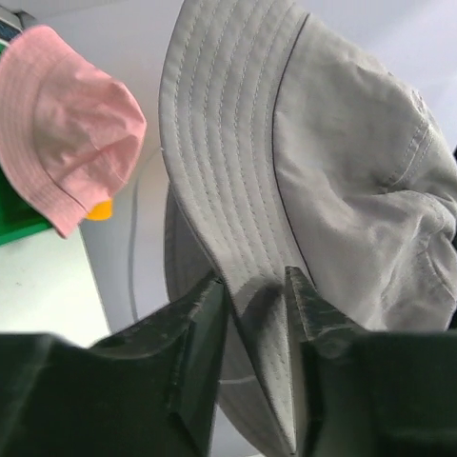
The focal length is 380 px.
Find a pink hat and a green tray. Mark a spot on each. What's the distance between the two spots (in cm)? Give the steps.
Pink hat: pixel (66, 124), depth ≈ 51.6 cm
Green tray: pixel (3, 218), depth ≈ 49.9 cm
Difference across the image ≈ 15.2 cm
Depth difference = 51.6 − 49.9 = 1.7 cm
Total distance = √(difference across the image² + depth difference²) = √(15.2² + 1.7²) = 15.3 cm
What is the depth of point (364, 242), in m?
0.173
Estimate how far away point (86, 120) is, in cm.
51.8
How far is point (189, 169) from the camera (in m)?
0.138
